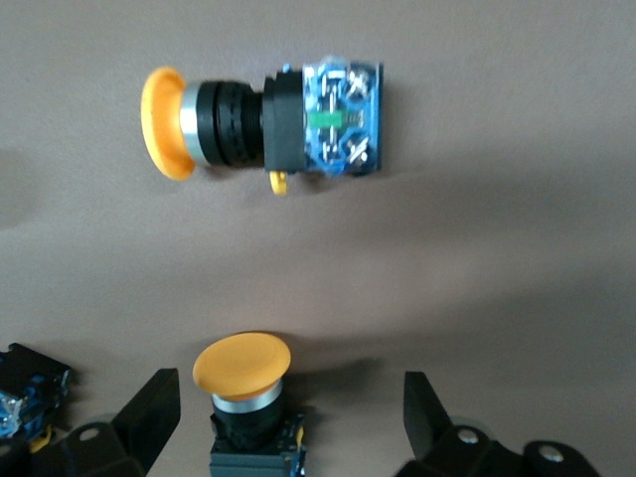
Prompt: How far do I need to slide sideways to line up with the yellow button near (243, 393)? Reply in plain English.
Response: The arm's lateral step to align the jaws with the yellow button near (243, 393) is 18 millimetres to the left.

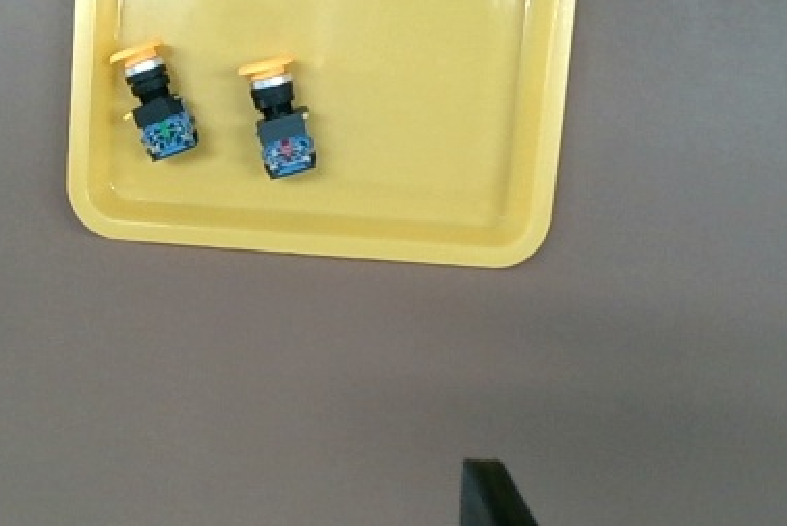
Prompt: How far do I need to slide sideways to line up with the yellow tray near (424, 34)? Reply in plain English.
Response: The arm's lateral step to align the jaws with the yellow tray near (424, 34) is 112 millimetres to the right.

